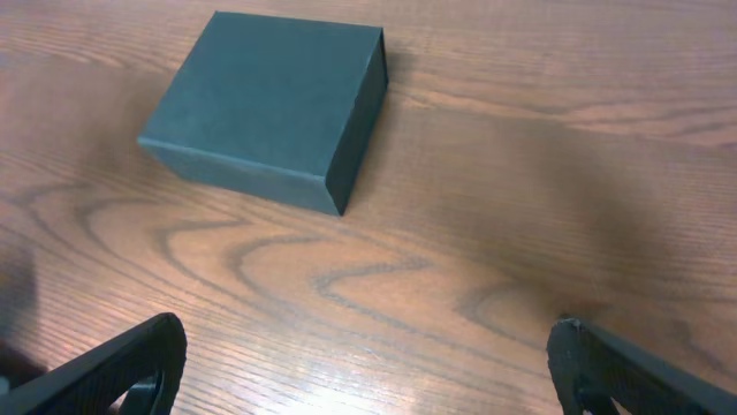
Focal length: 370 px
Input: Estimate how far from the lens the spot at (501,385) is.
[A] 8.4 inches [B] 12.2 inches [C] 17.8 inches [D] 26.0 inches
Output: B
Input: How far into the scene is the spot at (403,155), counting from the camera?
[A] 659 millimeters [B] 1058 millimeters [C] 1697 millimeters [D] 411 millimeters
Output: D
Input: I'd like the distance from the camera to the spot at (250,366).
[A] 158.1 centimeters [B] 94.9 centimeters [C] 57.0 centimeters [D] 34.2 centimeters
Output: D
